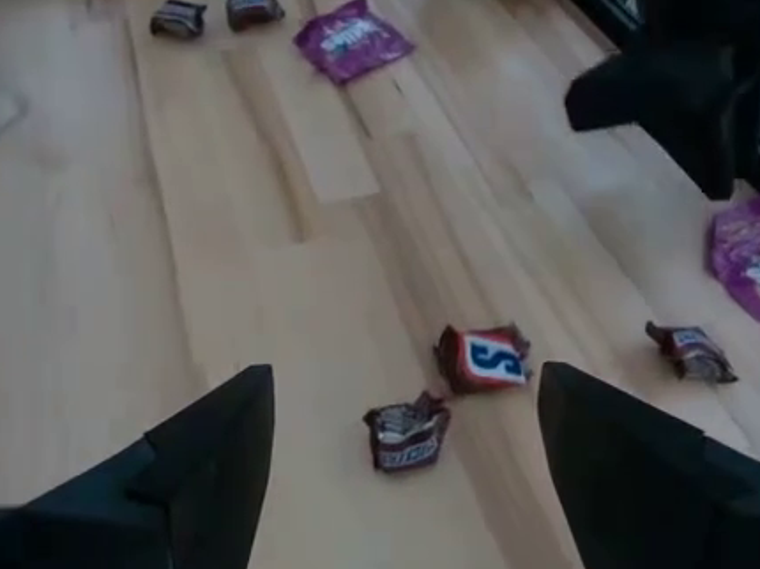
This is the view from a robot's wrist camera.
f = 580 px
1. How far is the purple packet at column 347, row 39 in front of your fingers, counting only the gripper's forward direction?
The purple packet at column 347, row 39: 39.2 cm.
2. For this frame, decide whether the end effector is aligned with the purple packet at column 347, row 39 to within 5 cm. Answer yes or no.
No
3. Left or right: where is the small dark brown candy at column 697, row 357 relative to the jaws?
Right for the small dark brown candy at column 697, row 357.
